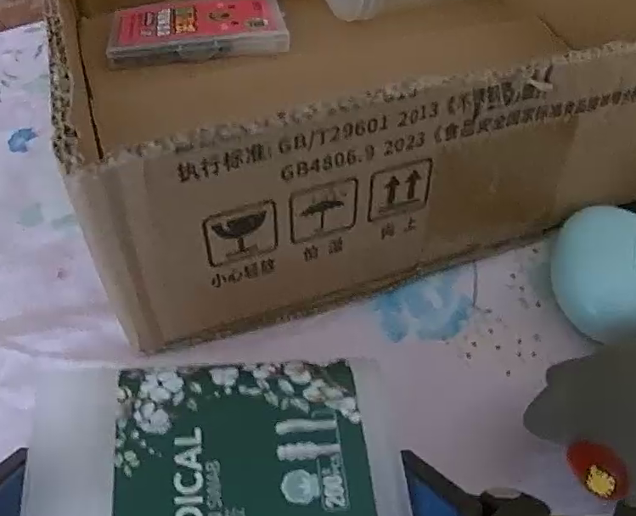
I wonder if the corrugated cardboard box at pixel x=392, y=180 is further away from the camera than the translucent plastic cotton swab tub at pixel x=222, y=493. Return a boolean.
True
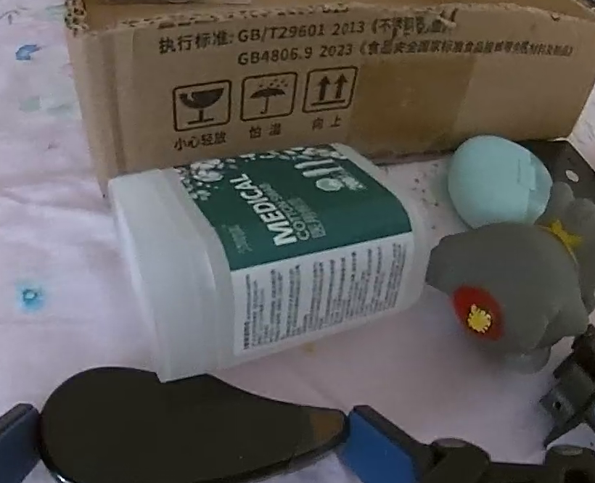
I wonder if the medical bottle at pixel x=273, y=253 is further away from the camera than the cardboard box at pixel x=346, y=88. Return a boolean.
False
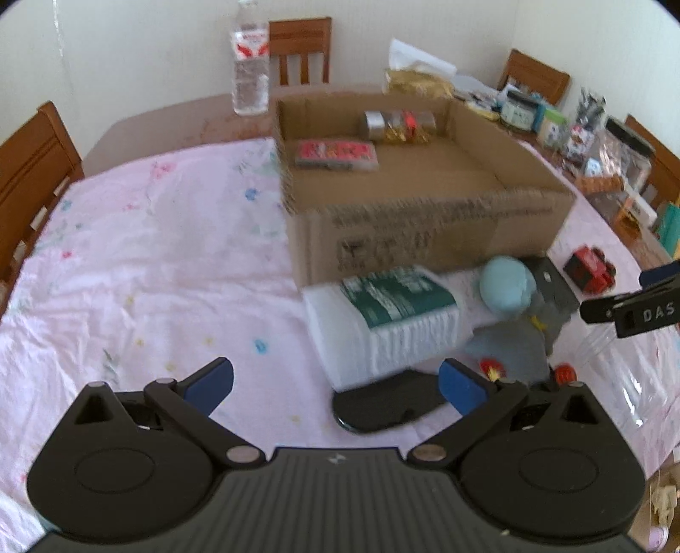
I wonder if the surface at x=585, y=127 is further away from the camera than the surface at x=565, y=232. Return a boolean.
True
